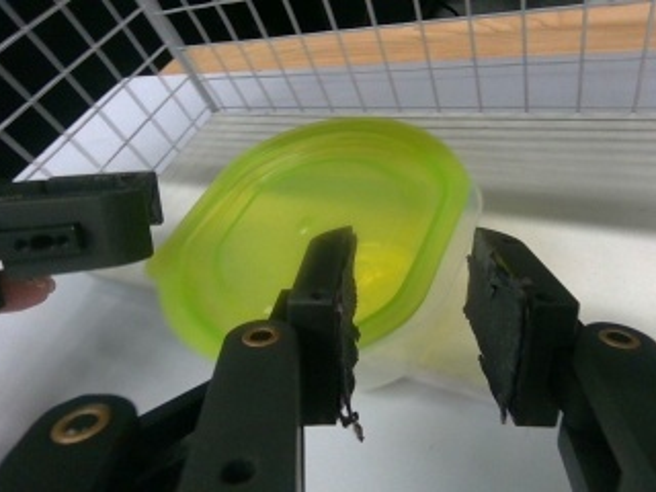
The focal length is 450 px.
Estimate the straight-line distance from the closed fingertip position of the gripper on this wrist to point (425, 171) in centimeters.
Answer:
6.4

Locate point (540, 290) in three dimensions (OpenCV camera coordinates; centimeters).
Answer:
(3.7, 0.8, 7.4)

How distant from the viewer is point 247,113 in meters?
0.34

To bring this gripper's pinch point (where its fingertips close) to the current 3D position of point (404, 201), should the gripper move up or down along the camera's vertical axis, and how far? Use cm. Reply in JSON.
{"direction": "up", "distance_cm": 2.3}

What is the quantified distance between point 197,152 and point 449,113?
180mm

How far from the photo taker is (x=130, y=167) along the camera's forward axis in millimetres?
382

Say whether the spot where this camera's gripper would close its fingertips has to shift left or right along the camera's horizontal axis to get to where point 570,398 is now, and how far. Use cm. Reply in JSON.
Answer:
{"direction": "right", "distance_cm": 2.0}

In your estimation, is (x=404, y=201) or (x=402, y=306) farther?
(x=404, y=201)

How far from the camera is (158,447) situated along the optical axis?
6.5 centimetres

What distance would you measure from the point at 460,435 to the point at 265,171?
0.13m

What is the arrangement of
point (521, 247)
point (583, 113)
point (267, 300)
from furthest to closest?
point (583, 113) → point (267, 300) → point (521, 247)

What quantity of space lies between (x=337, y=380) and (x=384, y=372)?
0.11m

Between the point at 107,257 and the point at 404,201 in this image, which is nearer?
the point at 107,257

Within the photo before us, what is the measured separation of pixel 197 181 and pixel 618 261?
0.25 metres

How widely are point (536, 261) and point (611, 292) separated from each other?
0.10m

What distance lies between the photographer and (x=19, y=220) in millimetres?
134

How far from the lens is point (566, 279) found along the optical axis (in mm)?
167

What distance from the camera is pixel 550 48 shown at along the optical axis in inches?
11.68

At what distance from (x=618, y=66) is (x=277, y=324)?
0.840 ft

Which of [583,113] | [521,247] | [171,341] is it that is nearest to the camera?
[521,247]

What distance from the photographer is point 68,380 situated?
0.832 ft

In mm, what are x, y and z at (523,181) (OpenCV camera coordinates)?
(93, -31, 205)

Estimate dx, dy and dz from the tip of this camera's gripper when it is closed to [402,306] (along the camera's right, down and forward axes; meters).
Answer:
(0.002, 0.010, 0.011)

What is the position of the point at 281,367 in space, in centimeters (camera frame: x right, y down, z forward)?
(-0.6, 1.7, 6.4)

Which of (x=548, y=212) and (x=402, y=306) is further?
(x=548, y=212)

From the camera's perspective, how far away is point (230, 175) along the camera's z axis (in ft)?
0.59

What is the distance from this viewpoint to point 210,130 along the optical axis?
1.130 feet
